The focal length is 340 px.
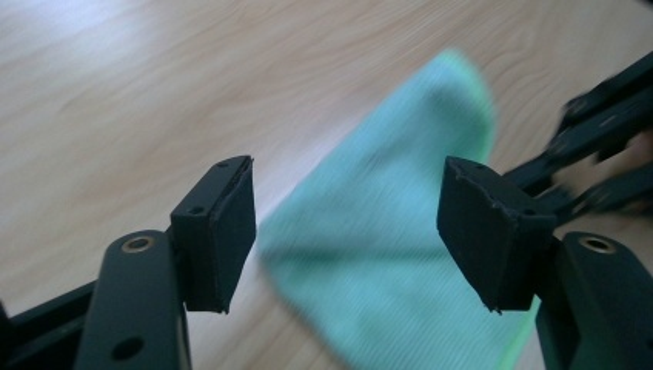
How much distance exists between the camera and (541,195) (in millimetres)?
176

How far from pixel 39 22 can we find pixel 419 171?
0.254 meters

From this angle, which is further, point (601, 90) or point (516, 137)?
point (516, 137)

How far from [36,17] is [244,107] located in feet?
0.470

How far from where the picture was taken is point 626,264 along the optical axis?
6.5 cm

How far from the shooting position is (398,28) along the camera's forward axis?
0.265 m

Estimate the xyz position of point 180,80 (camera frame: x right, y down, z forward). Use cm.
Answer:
(-9.1, -6.5, 20.7)

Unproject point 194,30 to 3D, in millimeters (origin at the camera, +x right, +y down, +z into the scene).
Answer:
(-90, -106, 227)

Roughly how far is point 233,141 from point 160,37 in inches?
3.67

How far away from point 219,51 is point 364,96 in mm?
101

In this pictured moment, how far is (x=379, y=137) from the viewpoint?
207 mm

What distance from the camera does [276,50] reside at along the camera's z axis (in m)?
0.232

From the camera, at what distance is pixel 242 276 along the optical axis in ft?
0.536

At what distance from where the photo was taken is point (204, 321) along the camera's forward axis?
5.98 inches

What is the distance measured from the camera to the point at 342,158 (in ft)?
0.655

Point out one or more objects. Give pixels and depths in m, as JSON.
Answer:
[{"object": "cloth", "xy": [385, 232], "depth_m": 0.182}]

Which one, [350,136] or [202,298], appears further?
[350,136]

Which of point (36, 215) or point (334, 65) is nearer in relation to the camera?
point (36, 215)
